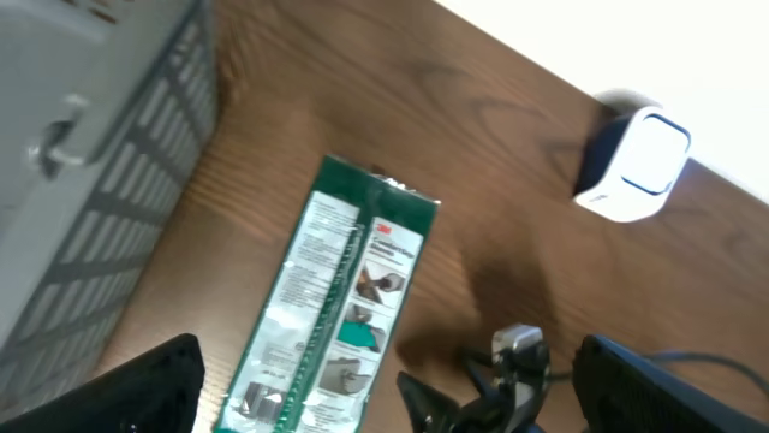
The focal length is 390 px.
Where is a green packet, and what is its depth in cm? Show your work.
Pixel: (305, 377)
Edge pixels: (270, 292), (389, 338)
Apparent size = √((389 - 270)² + (338 - 292)²) = 128 px
True size ≈ 13.3 cm
Depth = focal length × true size / apparent size = 390 × 13.3 / 128 = 40.5 cm
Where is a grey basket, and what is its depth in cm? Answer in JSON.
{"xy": [84, 181], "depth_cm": 13.1}
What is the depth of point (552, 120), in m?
0.520
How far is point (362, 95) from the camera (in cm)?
45.2
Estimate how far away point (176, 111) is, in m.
0.230
